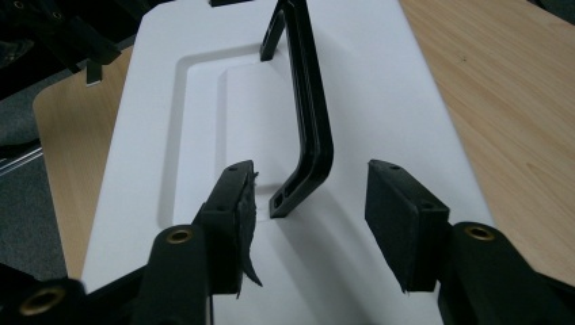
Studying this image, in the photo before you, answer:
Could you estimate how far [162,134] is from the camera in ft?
0.561

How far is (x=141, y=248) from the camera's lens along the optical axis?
0.133m

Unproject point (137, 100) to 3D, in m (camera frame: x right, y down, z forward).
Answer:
(-0.094, -0.040, 0.185)

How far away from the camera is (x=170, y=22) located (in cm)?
21.7

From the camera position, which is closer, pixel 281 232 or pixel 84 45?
pixel 281 232

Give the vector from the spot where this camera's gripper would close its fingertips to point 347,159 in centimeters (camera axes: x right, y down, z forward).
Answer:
(2.2, -1.0, 3.4)

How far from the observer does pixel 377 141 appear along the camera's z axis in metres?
0.148

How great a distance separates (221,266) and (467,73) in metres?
0.352

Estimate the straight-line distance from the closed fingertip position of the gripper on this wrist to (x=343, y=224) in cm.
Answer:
3.0

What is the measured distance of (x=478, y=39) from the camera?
1.121 feet

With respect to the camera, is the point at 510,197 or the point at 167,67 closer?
the point at 167,67

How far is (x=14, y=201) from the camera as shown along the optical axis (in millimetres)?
1068

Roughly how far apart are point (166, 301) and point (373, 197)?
0.219ft

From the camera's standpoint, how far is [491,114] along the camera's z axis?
0.296m

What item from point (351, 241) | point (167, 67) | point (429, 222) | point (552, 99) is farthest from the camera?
point (552, 99)

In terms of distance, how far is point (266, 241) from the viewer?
0.436 feet

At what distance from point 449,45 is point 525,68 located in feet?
0.265

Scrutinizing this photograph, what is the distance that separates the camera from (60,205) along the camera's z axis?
1.026 ft

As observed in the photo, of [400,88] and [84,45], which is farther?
[84,45]

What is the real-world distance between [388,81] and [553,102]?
25.0cm

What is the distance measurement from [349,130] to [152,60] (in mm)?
144

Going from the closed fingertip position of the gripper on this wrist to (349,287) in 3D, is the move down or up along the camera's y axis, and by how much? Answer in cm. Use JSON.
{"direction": "down", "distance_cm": 4.3}

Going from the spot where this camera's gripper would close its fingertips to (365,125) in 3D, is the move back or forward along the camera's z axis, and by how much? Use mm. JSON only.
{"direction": "forward", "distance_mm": 41}

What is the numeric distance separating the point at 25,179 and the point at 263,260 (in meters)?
1.385

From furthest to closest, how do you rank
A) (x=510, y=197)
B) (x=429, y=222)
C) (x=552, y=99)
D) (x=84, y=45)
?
(x=552, y=99) → (x=510, y=197) → (x=84, y=45) → (x=429, y=222)

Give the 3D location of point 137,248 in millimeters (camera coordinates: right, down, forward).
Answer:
(-68, 39, 134)

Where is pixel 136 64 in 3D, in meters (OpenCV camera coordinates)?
(-0.103, -0.068, 0.201)
